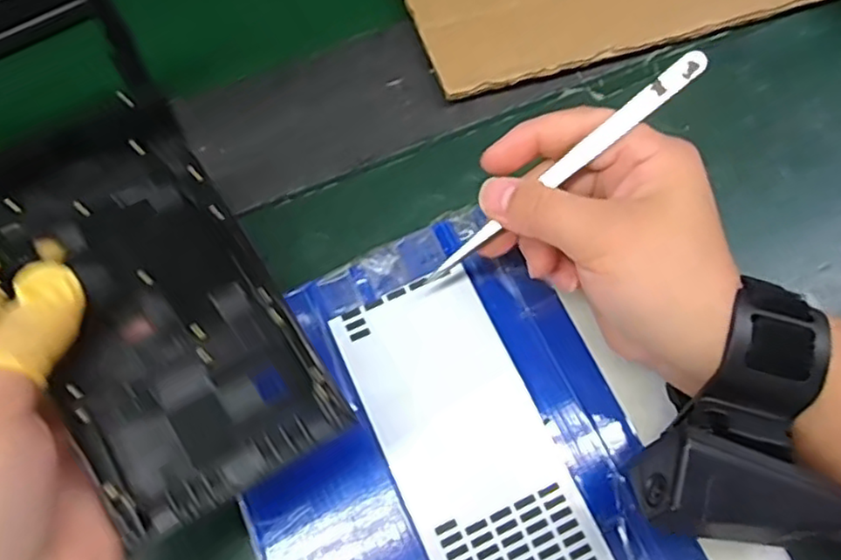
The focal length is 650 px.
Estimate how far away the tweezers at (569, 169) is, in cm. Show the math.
Opposite edges: (422, 281), (704, 56)
Real span across the view ≈ 14.7 cm
Span in the image = √((704 − 422)² + (281 − 56)²) = 361 px
Distance = focal length × real span ÷ span in the image = 650 × 14.7 ÷ 361 = 26.5 cm
